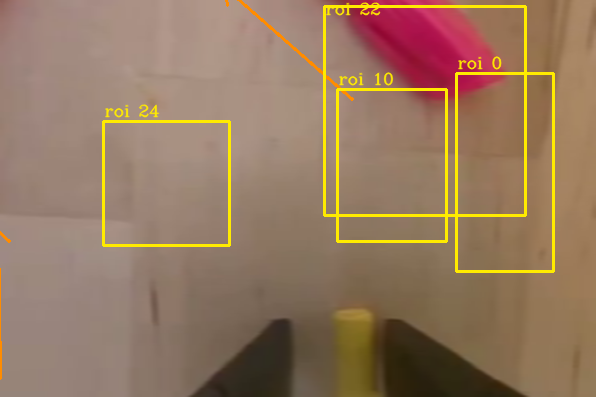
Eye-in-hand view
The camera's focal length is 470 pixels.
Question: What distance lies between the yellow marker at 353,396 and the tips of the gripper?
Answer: 0.014 m

